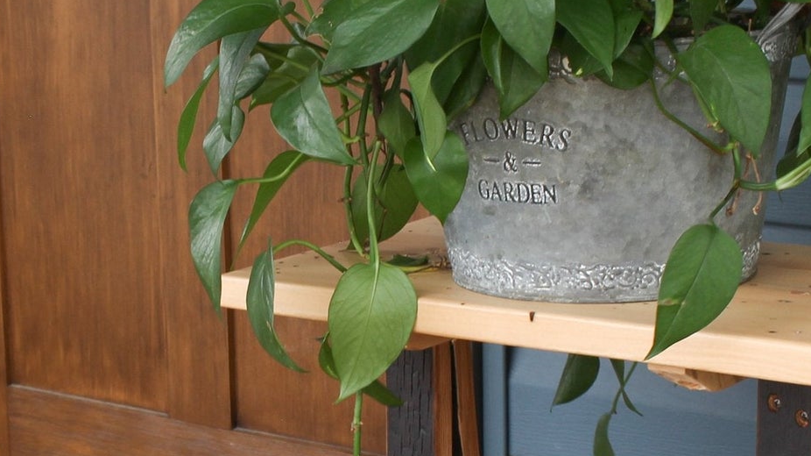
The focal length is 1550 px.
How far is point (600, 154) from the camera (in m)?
1.18
